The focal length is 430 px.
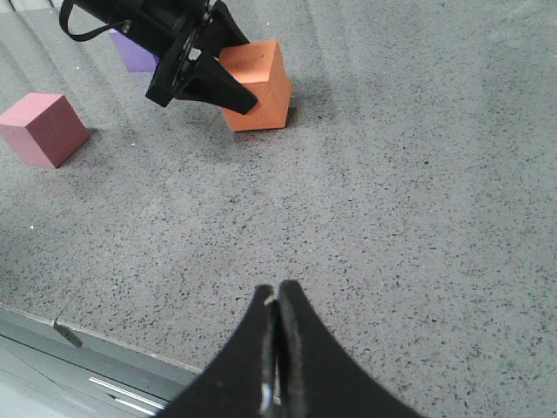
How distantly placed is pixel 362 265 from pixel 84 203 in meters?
0.284

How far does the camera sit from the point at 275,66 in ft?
1.369

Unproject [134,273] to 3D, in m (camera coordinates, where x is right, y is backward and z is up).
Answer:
(-0.114, -0.347, -0.060)

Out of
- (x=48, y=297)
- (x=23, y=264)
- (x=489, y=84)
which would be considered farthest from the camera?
(x=489, y=84)

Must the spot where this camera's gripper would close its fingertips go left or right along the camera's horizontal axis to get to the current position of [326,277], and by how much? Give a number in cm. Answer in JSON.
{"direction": "right", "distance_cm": 3.3}

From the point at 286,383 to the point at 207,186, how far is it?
32.6cm

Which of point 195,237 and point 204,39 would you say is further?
point 204,39

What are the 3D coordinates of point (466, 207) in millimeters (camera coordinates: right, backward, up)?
(140, -317, -6)

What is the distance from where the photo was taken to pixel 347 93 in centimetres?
45.9

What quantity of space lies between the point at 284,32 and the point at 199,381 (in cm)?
59.6

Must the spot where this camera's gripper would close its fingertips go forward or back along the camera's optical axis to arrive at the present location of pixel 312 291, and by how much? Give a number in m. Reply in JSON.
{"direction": "forward", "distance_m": 0.180}

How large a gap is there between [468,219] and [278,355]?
0.836 feet

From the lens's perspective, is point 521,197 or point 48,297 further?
point 48,297

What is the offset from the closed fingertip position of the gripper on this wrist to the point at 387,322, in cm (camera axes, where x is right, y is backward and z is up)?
(6.7, -15.1, -4.5)

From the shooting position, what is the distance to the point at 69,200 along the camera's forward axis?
438 mm

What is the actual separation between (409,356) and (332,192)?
0.150 metres

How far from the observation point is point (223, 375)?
0.236 feet

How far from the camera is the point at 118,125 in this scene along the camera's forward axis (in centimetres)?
52.4

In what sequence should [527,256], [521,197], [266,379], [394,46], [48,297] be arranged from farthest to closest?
1. [394,46]
2. [48,297]
3. [521,197]
4. [527,256]
5. [266,379]

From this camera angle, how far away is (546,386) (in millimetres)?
223

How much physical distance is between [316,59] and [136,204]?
28.0cm

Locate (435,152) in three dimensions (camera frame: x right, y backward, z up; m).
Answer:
(0.136, -0.365, 0.039)

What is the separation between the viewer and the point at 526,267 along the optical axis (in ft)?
0.894

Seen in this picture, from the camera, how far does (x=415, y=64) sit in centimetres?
46.9

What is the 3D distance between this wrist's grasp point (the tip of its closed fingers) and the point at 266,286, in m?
0.013

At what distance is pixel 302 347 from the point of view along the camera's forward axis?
0.080 m
